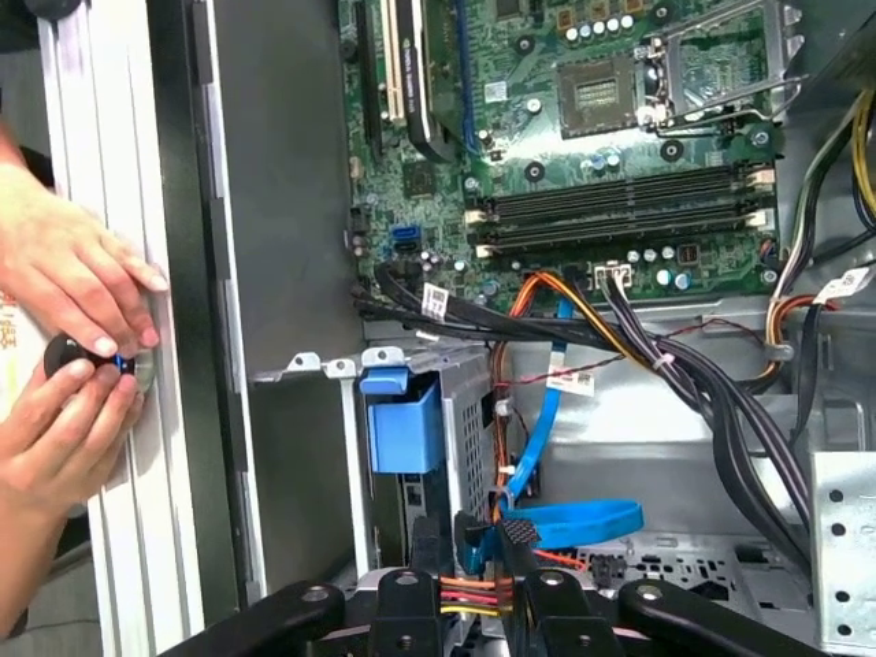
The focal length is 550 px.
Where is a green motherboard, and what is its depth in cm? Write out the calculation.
Position in the image: (539, 163)
Edges: (351, 155), (776, 155)
Size in the image = 776 - 351 = 425 px
True size: about 24.5 cm
Depth = focal length * true size / size in the image = 550 * 24.5 / 425 = 31.7 cm
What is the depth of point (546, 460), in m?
0.343
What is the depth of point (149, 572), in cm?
45.8
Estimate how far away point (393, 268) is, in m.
0.315
